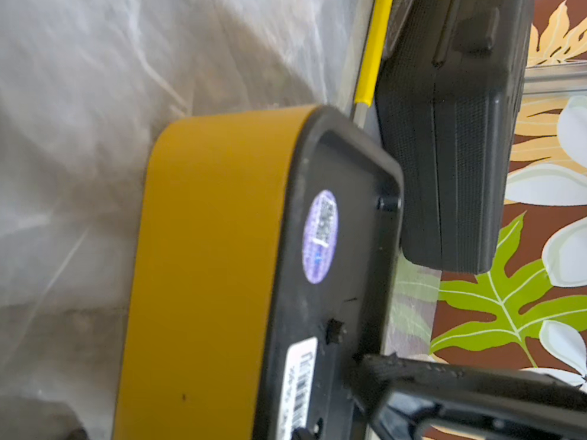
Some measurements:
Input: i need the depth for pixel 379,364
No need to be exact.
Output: 6 inches
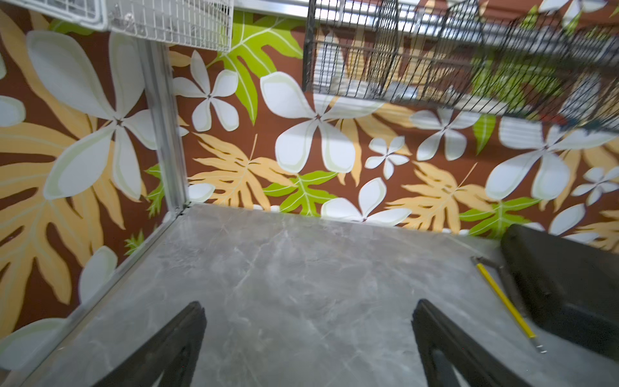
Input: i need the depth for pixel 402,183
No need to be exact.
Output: 21 inches
